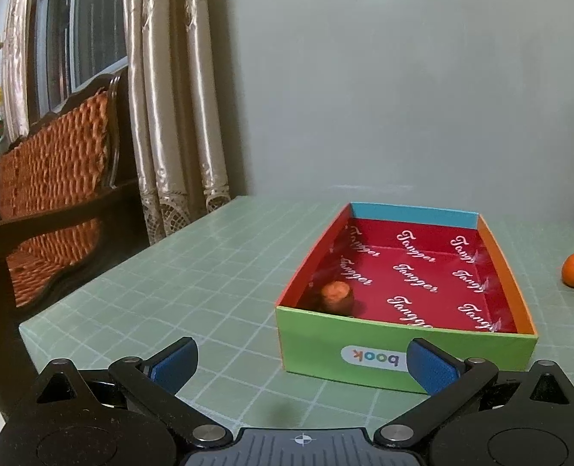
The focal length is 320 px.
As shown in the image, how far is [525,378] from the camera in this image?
0.066 metres

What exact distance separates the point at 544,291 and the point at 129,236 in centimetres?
85.1

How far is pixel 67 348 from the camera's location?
0.245 m

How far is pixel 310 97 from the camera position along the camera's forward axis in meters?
0.636

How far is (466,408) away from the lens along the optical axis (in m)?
0.063

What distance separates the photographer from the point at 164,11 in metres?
0.561

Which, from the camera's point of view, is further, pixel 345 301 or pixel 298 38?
pixel 298 38

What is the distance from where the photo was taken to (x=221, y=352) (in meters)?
0.240

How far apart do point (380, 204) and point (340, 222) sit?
6.7cm

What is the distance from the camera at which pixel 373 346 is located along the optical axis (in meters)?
0.177

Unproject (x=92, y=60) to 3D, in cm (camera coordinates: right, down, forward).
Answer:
(-91.0, -82.9, 113.9)

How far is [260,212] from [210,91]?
12.55 inches

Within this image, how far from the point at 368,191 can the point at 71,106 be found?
3.312 ft

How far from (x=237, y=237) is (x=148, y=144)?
1.206ft

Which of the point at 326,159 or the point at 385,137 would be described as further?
the point at 326,159

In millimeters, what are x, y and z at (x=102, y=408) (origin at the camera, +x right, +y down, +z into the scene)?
(-45, 41, 59)

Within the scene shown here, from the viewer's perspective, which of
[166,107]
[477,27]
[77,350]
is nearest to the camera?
[77,350]

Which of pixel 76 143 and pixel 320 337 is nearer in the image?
pixel 320 337

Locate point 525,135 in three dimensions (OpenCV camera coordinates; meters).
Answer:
(0.438, -0.195, 0.456)

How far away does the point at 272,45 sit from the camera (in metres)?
0.630

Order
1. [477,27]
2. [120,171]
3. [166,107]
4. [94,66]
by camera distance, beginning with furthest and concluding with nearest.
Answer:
[94,66]
[120,171]
[166,107]
[477,27]

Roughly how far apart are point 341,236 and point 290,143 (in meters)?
0.397

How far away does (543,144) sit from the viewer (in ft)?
1.451
